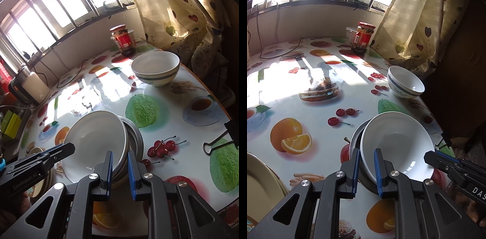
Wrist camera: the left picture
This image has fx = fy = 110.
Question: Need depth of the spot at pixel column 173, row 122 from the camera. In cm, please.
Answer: The spot at pixel column 173, row 122 lies at roughly 19.0 cm from the camera.

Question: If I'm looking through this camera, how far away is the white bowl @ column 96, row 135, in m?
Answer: From the lens, the white bowl @ column 96, row 135 is about 0.177 m away.

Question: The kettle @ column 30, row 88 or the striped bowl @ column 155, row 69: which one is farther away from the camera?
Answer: For the kettle @ column 30, row 88 versus the striped bowl @ column 155, row 69, the deeper object is the kettle.

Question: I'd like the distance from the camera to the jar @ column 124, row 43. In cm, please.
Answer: The camera is separated from the jar @ column 124, row 43 by 37.5 cm.

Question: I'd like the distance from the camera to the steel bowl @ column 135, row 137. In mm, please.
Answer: The estimated depth of the steel bowl @ column 135, row 137 from the camera is 158 mm.

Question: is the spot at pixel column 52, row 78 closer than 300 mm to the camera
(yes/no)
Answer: No

